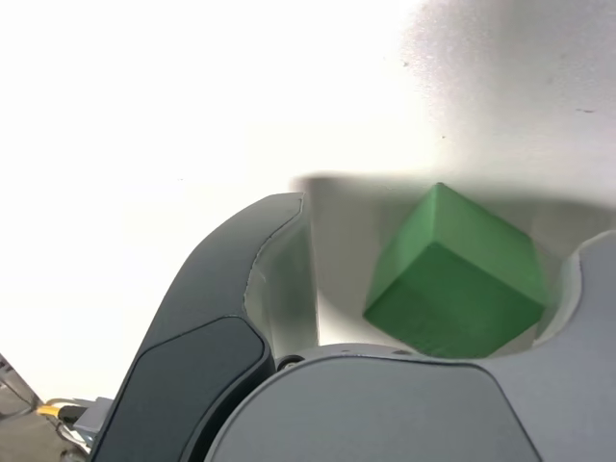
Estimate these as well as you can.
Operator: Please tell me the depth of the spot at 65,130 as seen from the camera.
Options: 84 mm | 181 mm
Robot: 181 mm
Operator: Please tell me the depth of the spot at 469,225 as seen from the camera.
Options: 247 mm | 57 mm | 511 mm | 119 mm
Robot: 119 mm
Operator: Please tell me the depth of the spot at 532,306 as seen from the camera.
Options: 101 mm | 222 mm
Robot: 101 mm
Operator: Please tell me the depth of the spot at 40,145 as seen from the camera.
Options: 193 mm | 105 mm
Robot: 193 mm
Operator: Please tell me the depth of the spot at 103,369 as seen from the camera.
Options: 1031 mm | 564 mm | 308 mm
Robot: 308 mm
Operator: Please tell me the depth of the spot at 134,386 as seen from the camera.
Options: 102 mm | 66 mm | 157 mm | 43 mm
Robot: 66 mm
